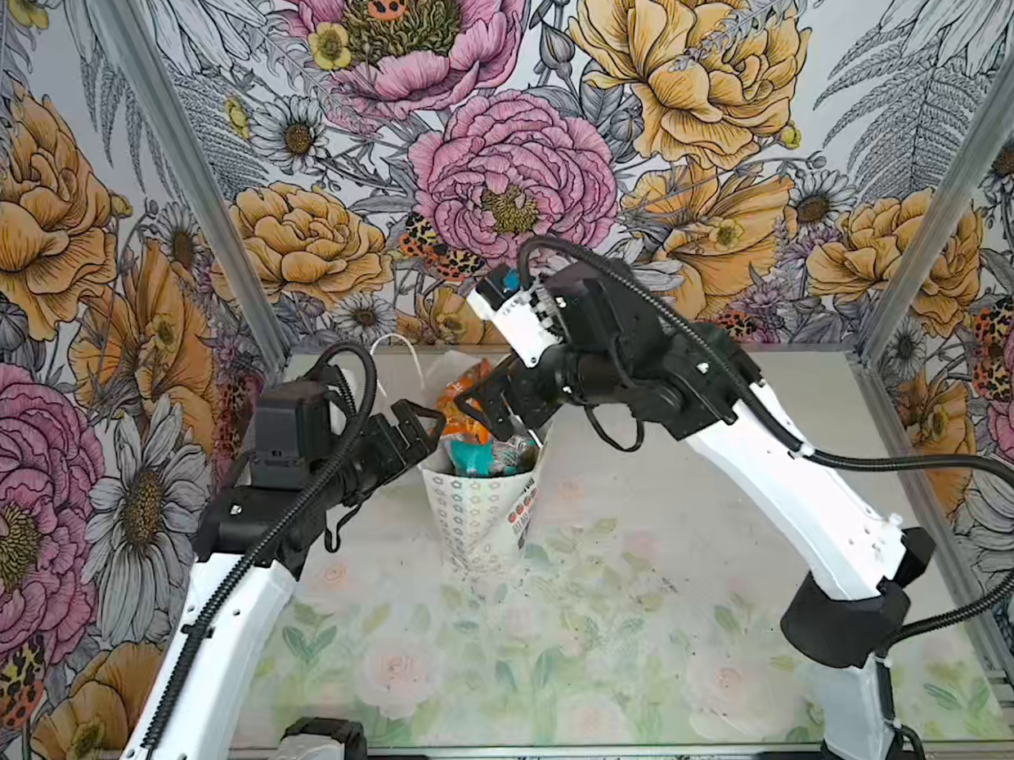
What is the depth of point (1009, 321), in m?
0.909
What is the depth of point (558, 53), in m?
0.863
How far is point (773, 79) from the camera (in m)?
0.890
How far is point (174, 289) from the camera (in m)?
0.944
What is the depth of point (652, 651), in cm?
86.5
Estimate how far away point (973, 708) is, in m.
0.819
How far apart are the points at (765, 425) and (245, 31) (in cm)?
85.8
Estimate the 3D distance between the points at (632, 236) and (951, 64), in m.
0.506
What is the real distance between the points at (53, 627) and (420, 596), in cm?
42.9
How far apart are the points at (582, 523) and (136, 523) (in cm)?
63.7
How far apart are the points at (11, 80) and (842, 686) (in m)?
1.037
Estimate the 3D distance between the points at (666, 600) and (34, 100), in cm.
99.2
